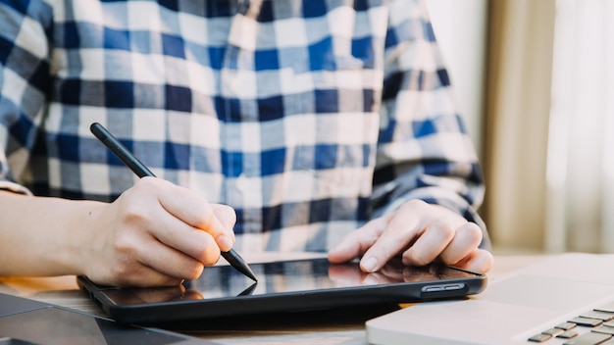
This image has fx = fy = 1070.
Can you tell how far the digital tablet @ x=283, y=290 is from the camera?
60.5 cm.
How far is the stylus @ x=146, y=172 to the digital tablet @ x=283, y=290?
14.1 cm.
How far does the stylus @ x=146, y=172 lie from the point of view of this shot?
69.1 cm.
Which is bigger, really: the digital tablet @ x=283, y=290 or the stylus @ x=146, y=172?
The digital tablet.
